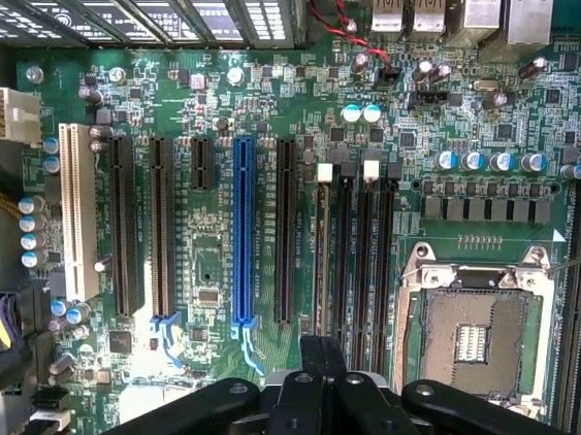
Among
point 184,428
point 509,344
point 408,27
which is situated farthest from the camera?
point 509,344

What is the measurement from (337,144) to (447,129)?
5.3cm

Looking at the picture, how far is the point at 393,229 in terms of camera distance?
0.200m

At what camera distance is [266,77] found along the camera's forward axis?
0.196m

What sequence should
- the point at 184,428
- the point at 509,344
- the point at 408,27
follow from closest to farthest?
the point at 184,428
the point at 408,27
the point at 509,344

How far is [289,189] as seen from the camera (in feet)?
0.640

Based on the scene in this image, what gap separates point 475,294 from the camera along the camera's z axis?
0.655 feet

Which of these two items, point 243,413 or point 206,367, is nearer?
point 243,413

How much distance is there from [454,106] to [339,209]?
2.88 inches

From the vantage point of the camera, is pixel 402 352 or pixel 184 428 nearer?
pixel 184 428

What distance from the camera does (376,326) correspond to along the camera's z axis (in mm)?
203

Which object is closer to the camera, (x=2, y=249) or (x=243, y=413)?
(x=243, y=413)

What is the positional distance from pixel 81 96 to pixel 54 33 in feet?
0.092

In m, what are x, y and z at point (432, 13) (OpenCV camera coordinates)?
(0.061, -0.087, 0.174)

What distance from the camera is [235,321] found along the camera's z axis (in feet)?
0.656

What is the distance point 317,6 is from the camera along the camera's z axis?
0.176 m

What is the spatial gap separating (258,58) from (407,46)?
0.070 meters

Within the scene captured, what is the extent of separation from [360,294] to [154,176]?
0.381 ft

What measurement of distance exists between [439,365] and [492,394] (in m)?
0.032

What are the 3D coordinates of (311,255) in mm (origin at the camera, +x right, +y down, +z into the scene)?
(10, 19, 204)

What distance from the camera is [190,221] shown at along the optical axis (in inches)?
8.09

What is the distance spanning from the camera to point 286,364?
8.31 inches

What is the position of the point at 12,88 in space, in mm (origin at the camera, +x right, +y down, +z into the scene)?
(-138, -64, 200)
